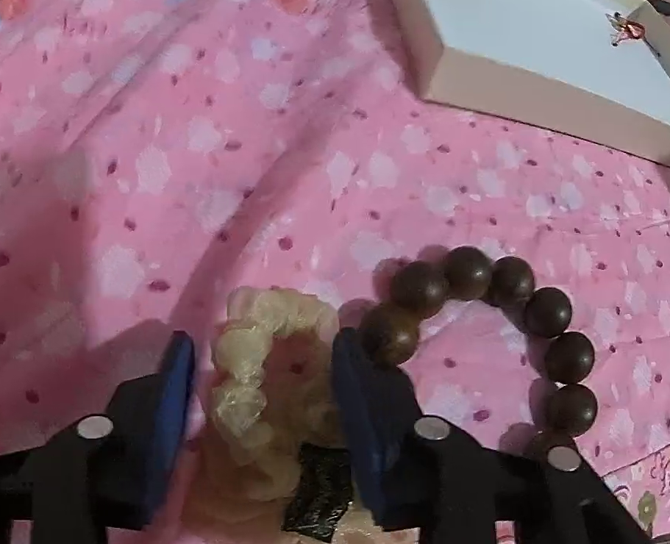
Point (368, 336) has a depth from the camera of 0.139 meters.
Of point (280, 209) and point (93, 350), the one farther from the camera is point (280, 209).
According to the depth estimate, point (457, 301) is 0.162 meters from the camera.
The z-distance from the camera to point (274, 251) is 0.138 meters.
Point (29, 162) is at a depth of 0.142 meters.
